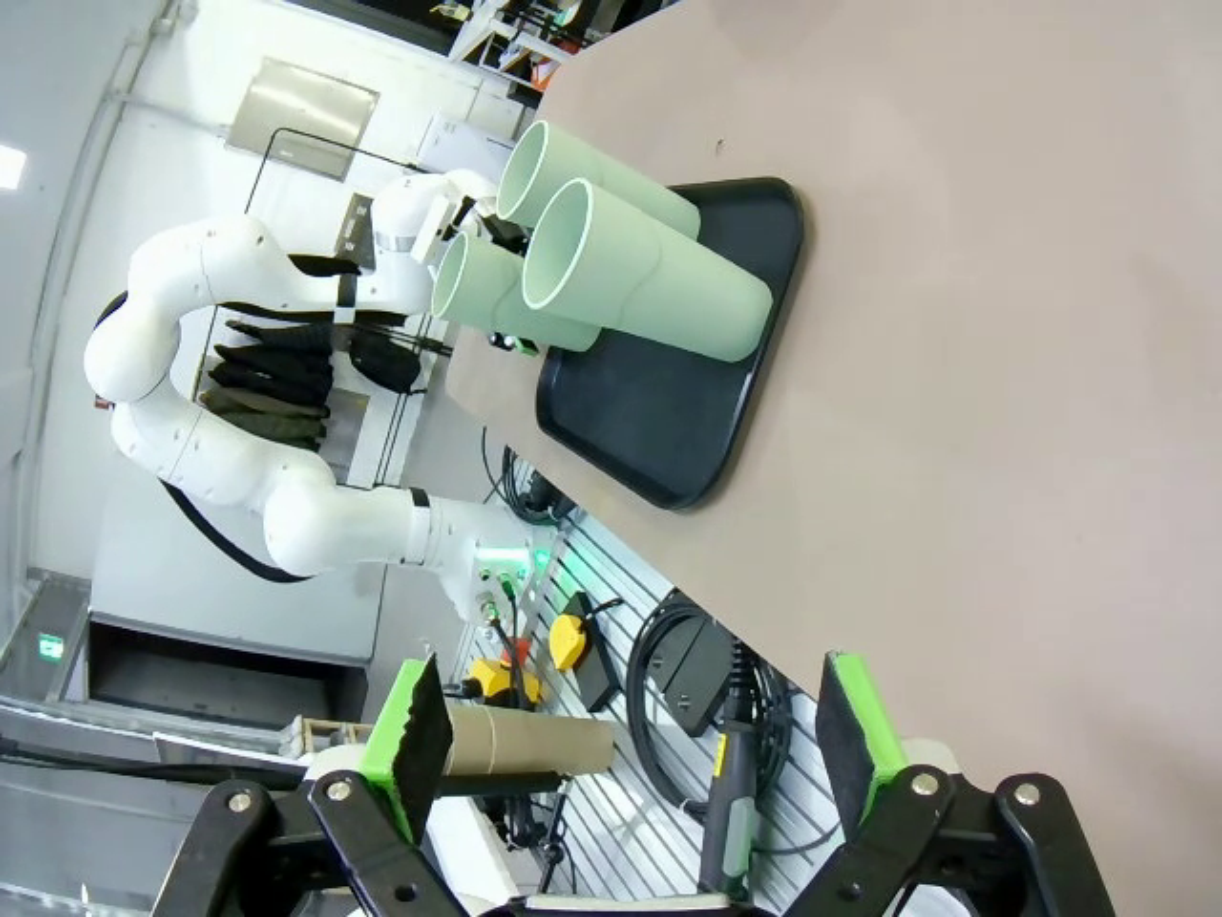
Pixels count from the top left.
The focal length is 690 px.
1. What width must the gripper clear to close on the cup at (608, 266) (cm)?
7.2
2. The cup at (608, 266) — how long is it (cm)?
16.9
